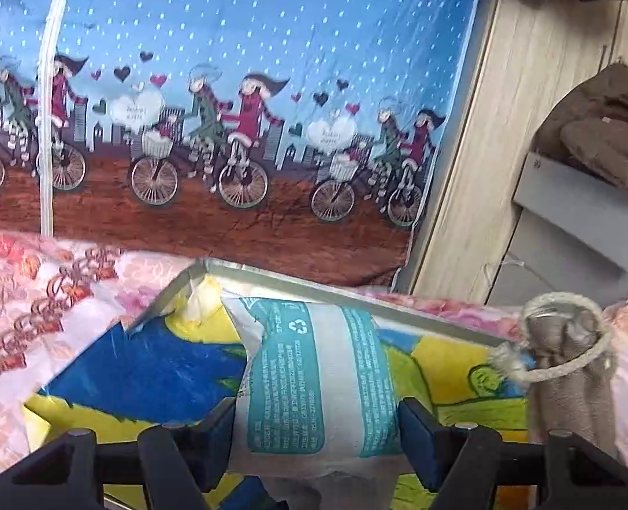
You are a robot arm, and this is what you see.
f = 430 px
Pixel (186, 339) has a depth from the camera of 325 mm.
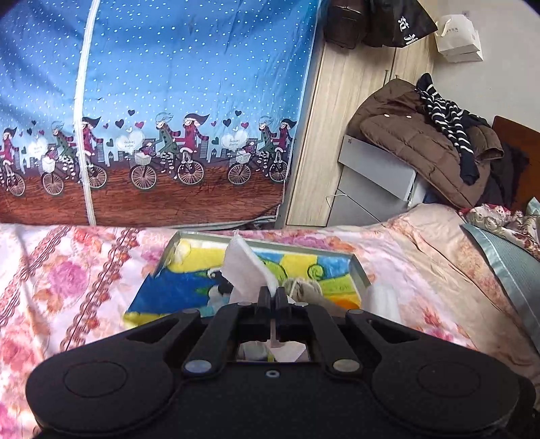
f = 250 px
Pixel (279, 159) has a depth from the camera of 1041 mm.
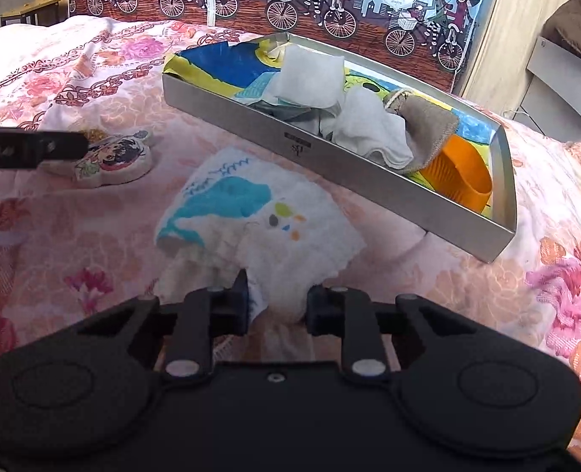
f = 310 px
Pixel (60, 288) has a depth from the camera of 162 mm.
